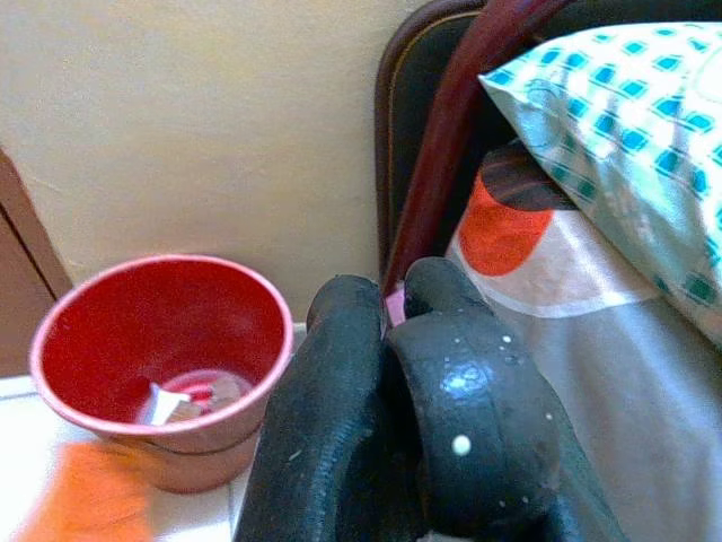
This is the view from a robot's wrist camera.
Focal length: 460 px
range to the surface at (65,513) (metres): 0.599
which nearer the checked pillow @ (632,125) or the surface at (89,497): checked pillow @ (632,125)
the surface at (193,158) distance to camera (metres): 0.514
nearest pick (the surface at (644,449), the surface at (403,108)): surface at (644,449)
